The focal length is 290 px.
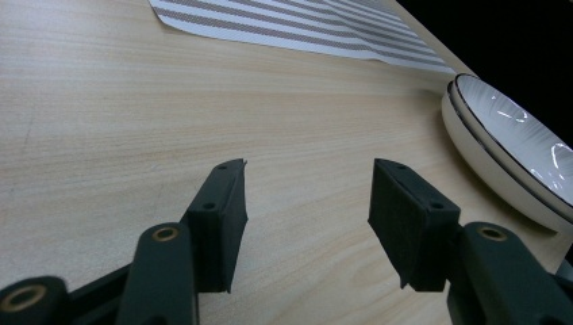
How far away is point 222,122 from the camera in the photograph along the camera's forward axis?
15.7 centimetres

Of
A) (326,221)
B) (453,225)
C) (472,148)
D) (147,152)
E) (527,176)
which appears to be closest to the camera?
(453,225)

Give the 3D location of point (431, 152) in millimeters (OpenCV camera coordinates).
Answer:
(127, -8, 252)

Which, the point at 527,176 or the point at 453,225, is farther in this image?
the point at 527,176

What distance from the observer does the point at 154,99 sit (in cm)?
14.4

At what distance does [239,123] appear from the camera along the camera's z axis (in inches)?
6.40

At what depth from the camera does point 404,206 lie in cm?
7.8

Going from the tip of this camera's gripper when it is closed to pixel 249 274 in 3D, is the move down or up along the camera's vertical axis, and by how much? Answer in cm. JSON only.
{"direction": "down", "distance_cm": 3.7}

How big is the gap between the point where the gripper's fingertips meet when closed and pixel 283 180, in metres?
0.04

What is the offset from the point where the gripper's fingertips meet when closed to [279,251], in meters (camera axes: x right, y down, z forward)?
(-0.013, 0.032, 0.013)

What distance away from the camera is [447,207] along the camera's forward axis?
0.226ft

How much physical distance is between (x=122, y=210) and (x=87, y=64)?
77 mm

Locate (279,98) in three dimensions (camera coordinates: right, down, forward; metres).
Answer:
(-0.004, -0.042, 0.195)

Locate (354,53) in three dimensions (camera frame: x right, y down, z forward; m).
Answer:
(0.073, -0.114, 0.307)

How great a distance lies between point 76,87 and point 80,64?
0.051ft

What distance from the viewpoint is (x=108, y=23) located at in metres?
0.16

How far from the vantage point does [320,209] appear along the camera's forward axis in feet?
0.50

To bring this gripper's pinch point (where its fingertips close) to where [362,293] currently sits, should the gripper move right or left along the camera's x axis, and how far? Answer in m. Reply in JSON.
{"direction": "right", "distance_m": 0.025}

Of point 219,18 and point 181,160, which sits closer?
point 181,160

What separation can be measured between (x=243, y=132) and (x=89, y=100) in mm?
72

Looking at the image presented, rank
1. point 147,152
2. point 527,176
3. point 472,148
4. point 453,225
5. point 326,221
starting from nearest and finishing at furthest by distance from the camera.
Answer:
1. point 453,225
2. point 147,152
3. point 326,221
4. point 527,176
5. point 472,148

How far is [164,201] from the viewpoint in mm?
116

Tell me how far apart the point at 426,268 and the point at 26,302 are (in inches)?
3.20

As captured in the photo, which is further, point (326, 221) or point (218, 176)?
point (326, 221)

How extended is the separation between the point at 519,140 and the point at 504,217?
0.14 metres

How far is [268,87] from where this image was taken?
0.20 m
